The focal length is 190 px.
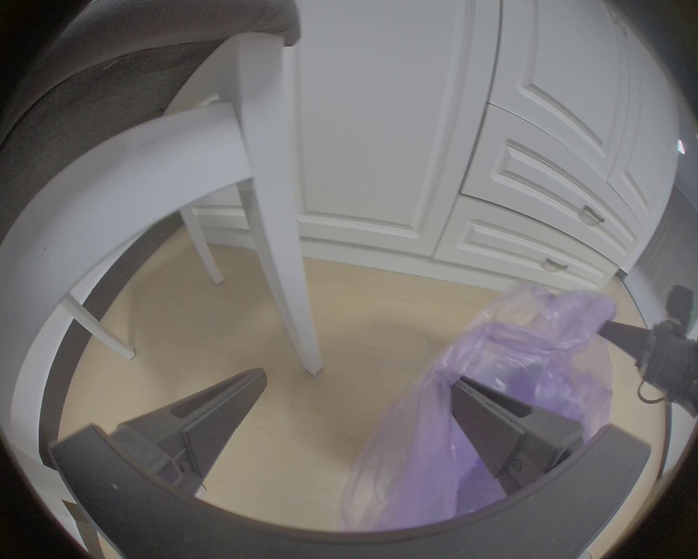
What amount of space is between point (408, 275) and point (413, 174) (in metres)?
0.29

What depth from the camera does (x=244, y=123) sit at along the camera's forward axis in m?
0.06

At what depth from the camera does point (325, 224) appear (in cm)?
45.0

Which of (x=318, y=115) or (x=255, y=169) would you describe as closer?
(x=255, y=169)

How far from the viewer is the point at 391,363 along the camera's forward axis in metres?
0.36

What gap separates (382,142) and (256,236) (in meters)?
0.31

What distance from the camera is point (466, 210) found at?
355 mm

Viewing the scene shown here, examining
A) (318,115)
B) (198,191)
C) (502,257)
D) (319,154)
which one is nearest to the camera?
(198,191)

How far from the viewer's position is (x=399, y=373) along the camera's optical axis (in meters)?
0.35

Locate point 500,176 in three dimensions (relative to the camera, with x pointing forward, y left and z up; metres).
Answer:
(0.279, -0.302, 0.205)

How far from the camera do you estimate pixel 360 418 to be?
28.6 cm

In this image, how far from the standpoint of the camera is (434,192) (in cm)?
34.6

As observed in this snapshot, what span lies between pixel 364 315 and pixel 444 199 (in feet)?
1.03

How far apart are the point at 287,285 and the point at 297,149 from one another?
0.33 metres

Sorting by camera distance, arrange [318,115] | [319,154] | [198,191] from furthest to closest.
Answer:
[319,154]
[318,115]
[198,191]

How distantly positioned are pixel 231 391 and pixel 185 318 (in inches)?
19.47

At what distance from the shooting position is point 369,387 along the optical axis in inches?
12.86

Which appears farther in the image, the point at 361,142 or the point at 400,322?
the point at 400,322

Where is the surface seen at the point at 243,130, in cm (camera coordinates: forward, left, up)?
(6.4, 4.7, 6.7)

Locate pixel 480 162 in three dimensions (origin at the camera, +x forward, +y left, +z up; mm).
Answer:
(275, -250, 222)

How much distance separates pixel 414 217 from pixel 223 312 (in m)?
0.51

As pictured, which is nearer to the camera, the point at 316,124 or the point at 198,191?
the point at 198,191

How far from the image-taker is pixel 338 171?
353 millimetres
